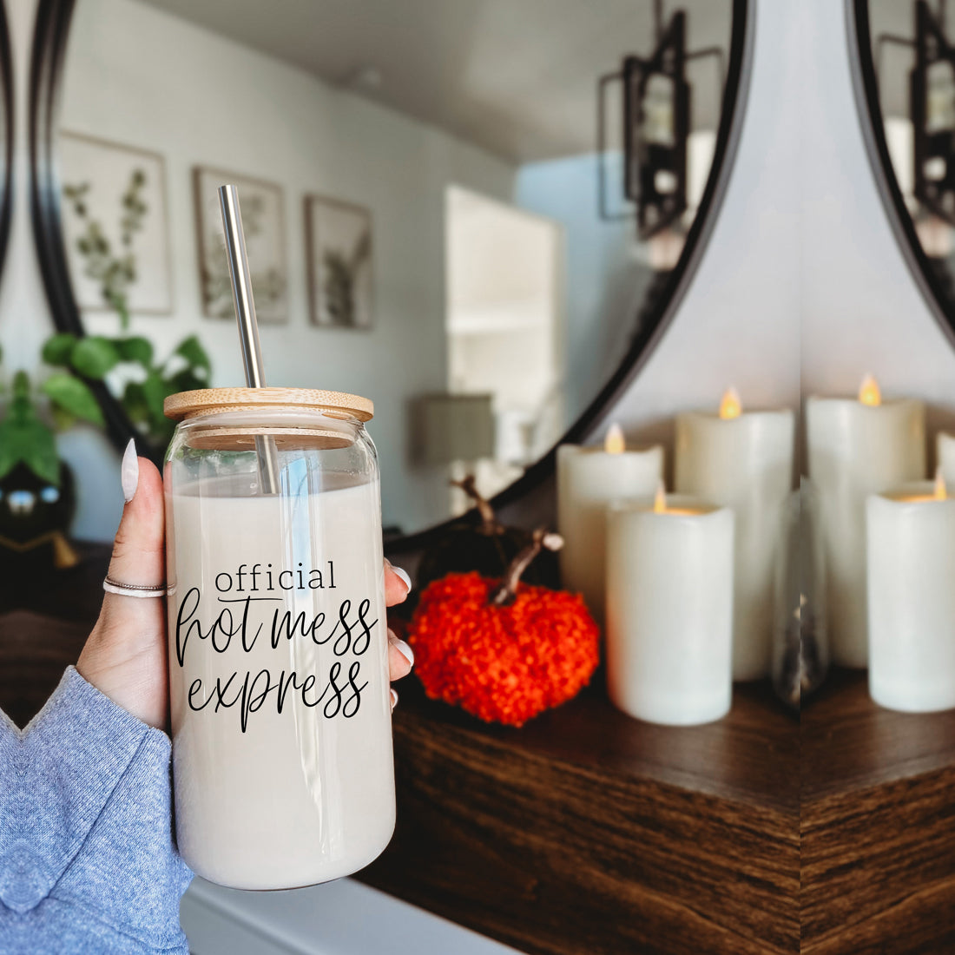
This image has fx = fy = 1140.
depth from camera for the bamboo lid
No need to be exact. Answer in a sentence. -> By my estimate, the bamboo lid is 15 inches from the camera.
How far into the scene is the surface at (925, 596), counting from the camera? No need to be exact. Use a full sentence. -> The distance between the camera and the surface at (925, 596) comes out to 20 inches.
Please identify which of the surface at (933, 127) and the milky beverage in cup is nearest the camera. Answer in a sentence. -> The surface at (933, 127) and the milky beverage in cup differ in depth, and the closer of them is the milky beverage in cup.
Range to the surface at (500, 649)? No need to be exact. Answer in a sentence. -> The estimated depth of the surface at (500, 649) from the camera is 21 inches.
